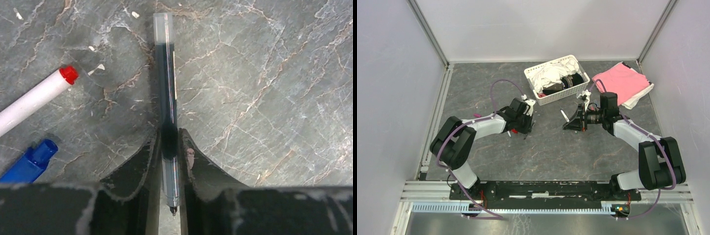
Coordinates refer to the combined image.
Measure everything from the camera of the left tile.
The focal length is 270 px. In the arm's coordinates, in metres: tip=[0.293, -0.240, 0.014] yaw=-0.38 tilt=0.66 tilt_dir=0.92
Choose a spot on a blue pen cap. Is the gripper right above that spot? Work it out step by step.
Blue pen cap: at (28, 162)
Going straight down, the gripper lands at: (167, 131)
Gap right in the image ≈ -0.071 m
Gap up in the image ≈ -0.006 m
Image right, in the arm's axes = (cos(yaw), sin(yaw)) = (cos(-0.38), sin(-0.38)) = (0.929, -0.371)
Image up, in the arm's axes = (-sin(yaw), cos(yaw)) = (0.371, 0.929)
Move = gap right · image right + gap up · image up = -0.071 · (0.929, -0.371) + (-0.006) · (0.371, 0.929) = (-0.068, 0.021) m
New position = tip + move = (0.293, -0.240) + (-0.068, 0.021) = (0.225, -0.219) m
Length of the move = √((-0.068)² + 0.021²) = 0.071 m
Lined up (within 0.02 m)? 0.071 ≥ 0.02, so no
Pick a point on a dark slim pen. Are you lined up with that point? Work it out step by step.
Dark slim pen: at (166, 76)
Going straight down, the gripper lands at: (167, 131)
Gap right in the image ≈ -0.002 m
Gap up in the image ≈ 0.034 m
Image right, in the arm's axes = (cos(yaw), sin(yaw)) = (cos(-0.38), sin(-0.38)) = (0.929, -0.371)
Image up, in the arm's axes = (-sin(yaw), cos(yaw)) = (0.371, 0.929)
Move = gap right · image right + gap up · image up = -0.002 · (0.929, -0.371) + 0.034 · (0.371, 0.929) = (0.011, 0.032) m
New position = tip + move = (0.293, -0.240) + (0.011, 0.032) = (0.304, -0.208) m
Length of the move = √(0.011² + 0.032²) = 0.034 m
Lined up (within 0.02 m)? 0.034 ≥ 0.02, so no
